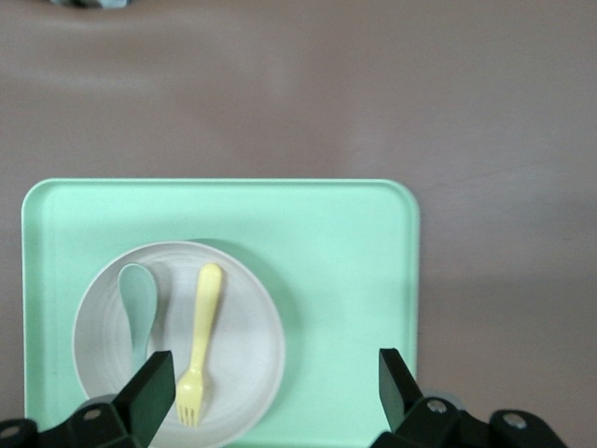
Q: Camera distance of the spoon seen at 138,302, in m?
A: Maybe 0.340 m.
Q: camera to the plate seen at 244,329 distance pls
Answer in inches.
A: About 13.7 in from the camera.
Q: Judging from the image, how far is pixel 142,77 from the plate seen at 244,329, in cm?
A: Roughly 26.5 cm in a straight line.
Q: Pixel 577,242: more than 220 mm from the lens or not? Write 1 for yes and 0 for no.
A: 1
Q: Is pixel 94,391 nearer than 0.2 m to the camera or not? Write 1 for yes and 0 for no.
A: 0
